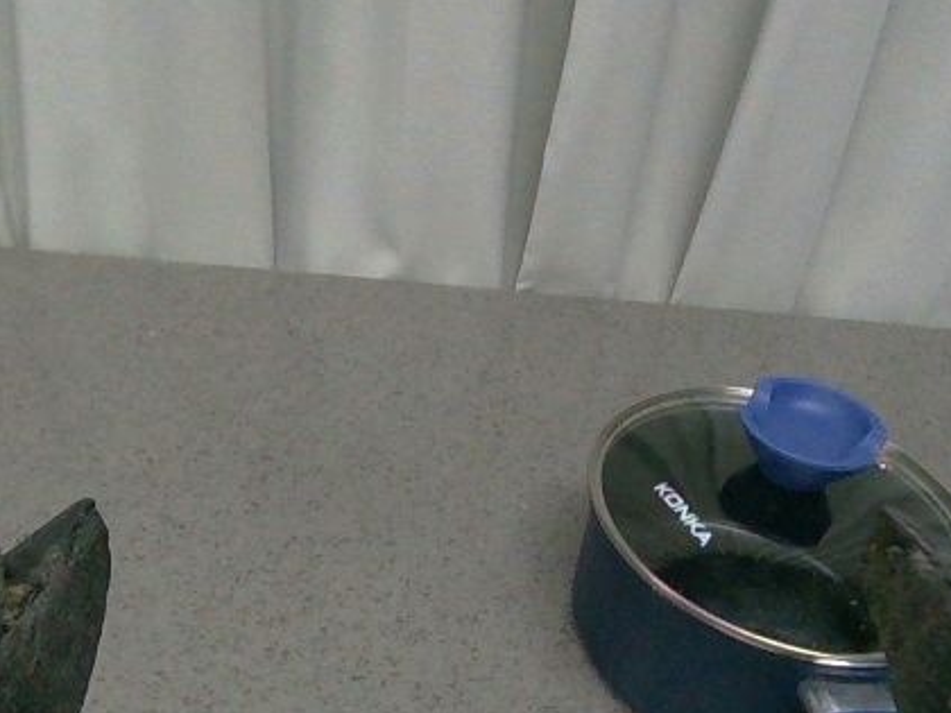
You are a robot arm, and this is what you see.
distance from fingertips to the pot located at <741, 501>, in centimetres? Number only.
32.1
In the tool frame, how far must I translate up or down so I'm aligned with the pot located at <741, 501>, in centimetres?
down: 17.4
